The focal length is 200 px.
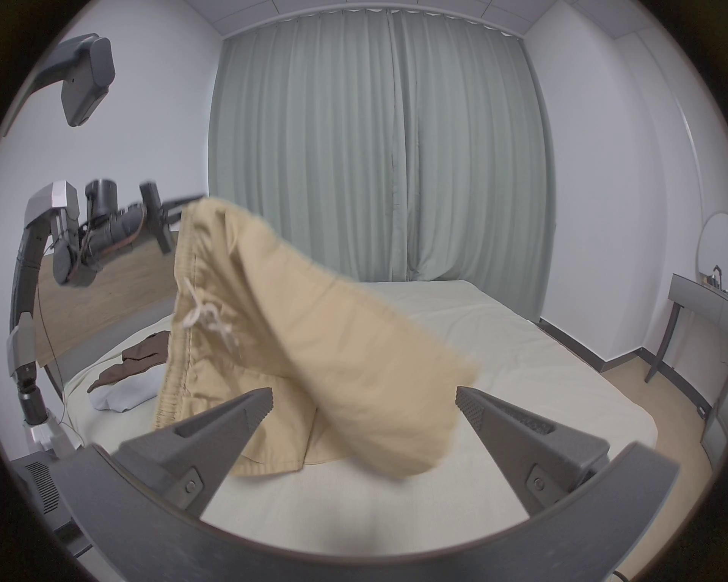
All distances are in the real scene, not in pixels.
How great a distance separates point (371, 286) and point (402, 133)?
1.077 meters

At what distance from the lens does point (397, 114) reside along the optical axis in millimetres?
1057

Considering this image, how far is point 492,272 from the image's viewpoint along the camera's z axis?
4.533 ft

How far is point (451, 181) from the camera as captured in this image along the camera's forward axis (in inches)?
47.46

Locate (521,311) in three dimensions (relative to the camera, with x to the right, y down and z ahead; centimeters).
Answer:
(138.9, 17.6, 143.8)

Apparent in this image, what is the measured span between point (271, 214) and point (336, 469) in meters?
1.560

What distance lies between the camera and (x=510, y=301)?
142.9cm

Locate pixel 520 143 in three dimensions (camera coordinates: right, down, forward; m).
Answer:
(1.216, -1.145, 1.031)

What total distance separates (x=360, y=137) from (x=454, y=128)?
0.680 meters

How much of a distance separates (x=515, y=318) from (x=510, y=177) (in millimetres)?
1114

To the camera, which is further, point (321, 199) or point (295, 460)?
point (321, 199)

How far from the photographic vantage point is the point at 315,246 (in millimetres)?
1445

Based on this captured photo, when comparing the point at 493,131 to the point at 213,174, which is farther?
the point at 213,174

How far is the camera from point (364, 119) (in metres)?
1.122

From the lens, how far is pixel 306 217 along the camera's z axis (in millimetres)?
1378

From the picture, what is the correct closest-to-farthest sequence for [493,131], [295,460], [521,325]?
[295,460], [521,325], [493,131]

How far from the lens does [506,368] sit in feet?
1.568

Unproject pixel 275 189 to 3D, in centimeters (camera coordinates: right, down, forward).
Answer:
(-66.8, -77.0, 130.8)

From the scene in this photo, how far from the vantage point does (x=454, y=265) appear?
1394 millimetres

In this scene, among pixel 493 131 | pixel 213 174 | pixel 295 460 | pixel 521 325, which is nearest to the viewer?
pixel 295 460

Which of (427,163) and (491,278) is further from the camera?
(491,278)

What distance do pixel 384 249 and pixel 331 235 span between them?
0.407 meters

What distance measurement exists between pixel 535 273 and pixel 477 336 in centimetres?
125.0
